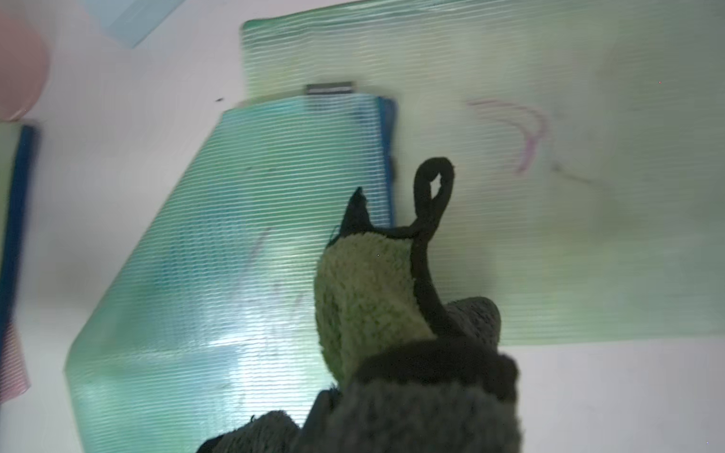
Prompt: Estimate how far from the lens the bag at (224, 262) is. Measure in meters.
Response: 0.238 m

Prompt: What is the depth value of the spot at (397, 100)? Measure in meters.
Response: 0.231 m

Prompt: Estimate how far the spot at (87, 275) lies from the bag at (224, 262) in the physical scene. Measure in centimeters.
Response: 11.8 cm

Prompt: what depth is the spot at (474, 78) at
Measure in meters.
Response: 0.226 m

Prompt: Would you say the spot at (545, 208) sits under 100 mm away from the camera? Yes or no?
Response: no

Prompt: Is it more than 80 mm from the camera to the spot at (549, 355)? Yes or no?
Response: yes

